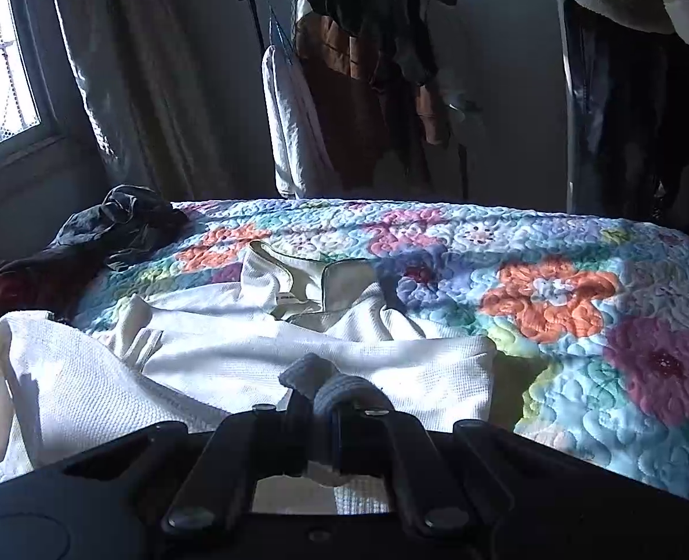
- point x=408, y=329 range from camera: 471 mm
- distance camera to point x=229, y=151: 1484 mm
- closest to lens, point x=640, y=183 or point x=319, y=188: point x=640, y=183
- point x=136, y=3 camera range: 1091 mm
